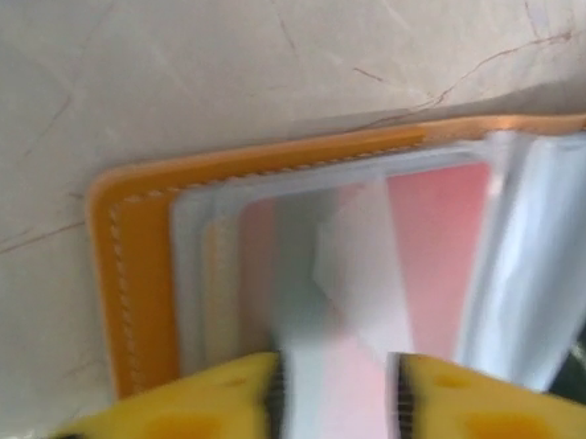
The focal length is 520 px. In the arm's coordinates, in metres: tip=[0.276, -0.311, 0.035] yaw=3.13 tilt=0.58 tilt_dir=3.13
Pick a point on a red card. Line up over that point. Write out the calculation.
Red card: at (439, 249)
Where the gripper would land: (312, 347)
Error right in the image ≈ 0.030 m
Error up in the image ≈ 0.013 m
Image right, in the arm's axes = (cos(yaw), sin(yaw)) = (cos(3.13), sin(3.13)) = (-1.000, 0.012)
Image up, in the arm's axes = (-sin(yaw), cos(yaw)) = (-0.012, -1.000)
Move = error right × image right + error up × image up = 0.030 × (-1.000, 0.012) + 0.013 × (-0.012, -1.000) = (-0.030, -0.013) m
Goal = tip + move = (0.276, -0.311) + (-0.030, -0.013) = (0.246, -0.324) m
Distance to move = √((-0.030)² + (-0.013)²) = 0.033 m
Already lined up (within 0.02 m)? 0.033 ≥ 0.02, so no
